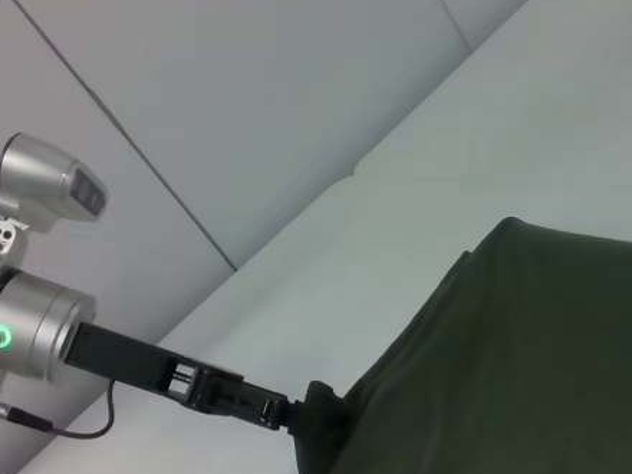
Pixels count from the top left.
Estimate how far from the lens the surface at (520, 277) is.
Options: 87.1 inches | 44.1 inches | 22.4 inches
22.4 inches

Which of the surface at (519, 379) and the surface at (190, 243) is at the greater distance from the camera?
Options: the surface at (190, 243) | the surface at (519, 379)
the surface at (190, 243)

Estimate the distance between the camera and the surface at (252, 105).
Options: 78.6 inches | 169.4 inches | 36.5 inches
36.5 inches

